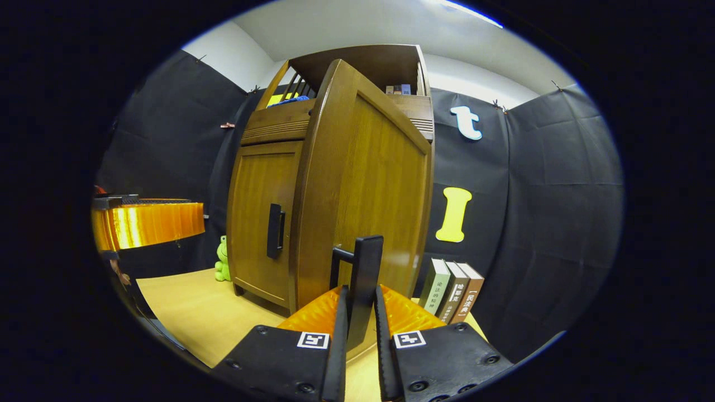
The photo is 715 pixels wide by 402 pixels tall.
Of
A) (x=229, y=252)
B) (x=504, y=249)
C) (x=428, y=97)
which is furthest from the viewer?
(x=504, y=249)

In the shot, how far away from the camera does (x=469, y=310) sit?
1.100ft

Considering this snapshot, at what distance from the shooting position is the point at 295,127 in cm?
41.2

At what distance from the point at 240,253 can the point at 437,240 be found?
86.9cm

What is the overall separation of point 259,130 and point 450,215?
914 mm

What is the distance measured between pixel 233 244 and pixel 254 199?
0.197 m

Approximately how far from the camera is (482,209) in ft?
2.522

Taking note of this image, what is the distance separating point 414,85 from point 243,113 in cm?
114.5

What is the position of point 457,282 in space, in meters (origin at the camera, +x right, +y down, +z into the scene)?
(0.244, 0.218, 0.356)

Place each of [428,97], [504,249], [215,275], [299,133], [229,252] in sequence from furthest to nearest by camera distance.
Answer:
[504,249], [215,275], [229,252], [299,133], [428,97]

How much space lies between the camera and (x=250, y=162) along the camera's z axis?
1.454 feet

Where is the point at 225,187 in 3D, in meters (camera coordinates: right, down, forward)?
(-0.849, -0.129, 0.911)

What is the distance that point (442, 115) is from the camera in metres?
0.810

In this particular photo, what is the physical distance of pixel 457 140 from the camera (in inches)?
31.20

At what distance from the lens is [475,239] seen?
784 mm

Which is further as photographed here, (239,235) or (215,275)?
(215,275)

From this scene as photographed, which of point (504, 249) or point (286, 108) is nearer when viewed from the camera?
point (286, 108)

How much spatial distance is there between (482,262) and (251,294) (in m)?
1.139

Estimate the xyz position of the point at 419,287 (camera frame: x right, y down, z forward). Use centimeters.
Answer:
(33.2, 50.7, 83.9)

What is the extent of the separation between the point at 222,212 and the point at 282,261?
0.845 meters

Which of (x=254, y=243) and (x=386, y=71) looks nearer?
(x=254, y=243)

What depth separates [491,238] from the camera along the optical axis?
2.467 ft

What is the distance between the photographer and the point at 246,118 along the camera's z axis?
0.919 meters
